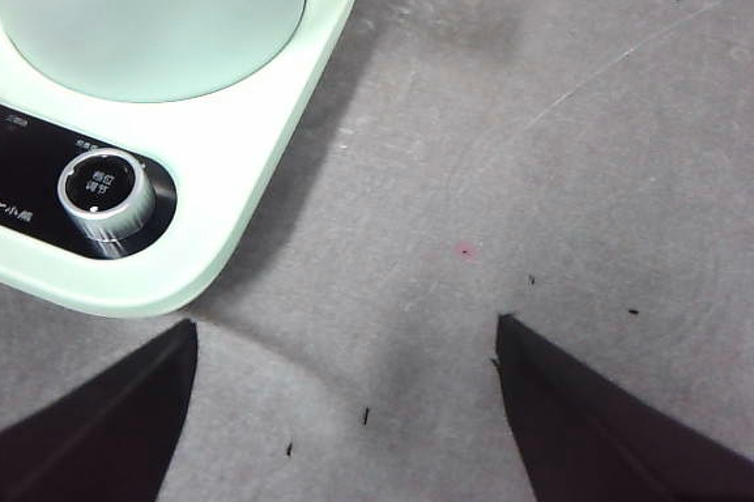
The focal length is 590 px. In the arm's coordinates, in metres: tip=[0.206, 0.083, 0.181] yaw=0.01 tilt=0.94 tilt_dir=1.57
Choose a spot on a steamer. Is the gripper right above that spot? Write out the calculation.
Steamer: at (154, 15)
Going straight down, the gripper lands at: (339, 461)
Offset right in the image ≈ -0.076 m
Offset up in the image ≈ 0.141 m
Image right, in the arm's axes = (cos(yaw), sin(yaw)) = (cos(0.01), sin(0.01)) = (1.000, 0.010)
Image up, in the arm's axes = (-sin(yaw), cos(yaw)) = (-0.010, 1.000)
Move = offset right · image right + offset up · image up = -0.076 · (1.000, 0.010) + 0.141 · (-0.010, 1.000) = (-0.077, 0.140) m
Target = tip + move = (0.206, 0.083) + (-0.077, 0.140) = (0.129, 0.223) m
Distance to move = √((-0.077)² + 0.140²) = 0.160 m
Lined up (within 0.02 m)? 0.160 ≥ 0.02, so no
